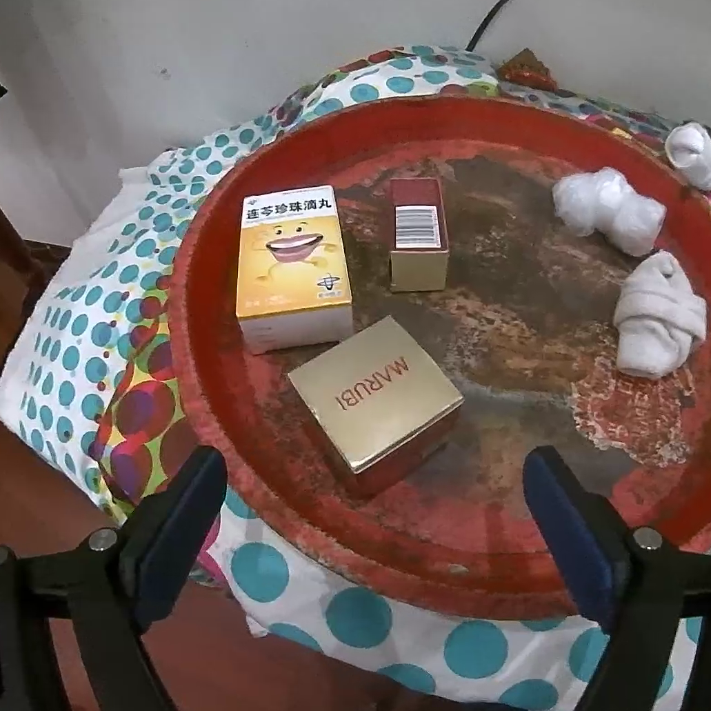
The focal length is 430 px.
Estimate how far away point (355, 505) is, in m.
0.158
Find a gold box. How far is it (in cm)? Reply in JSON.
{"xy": [382, 402], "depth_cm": 13.5}
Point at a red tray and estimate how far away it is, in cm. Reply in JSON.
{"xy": [520, 327], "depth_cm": 20.4}
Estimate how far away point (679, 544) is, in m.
0.107
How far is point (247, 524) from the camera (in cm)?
15.4
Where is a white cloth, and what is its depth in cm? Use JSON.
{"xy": [658, 314], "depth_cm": 17.0}
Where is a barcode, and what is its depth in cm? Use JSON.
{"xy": [416, 224], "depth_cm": 20.5}
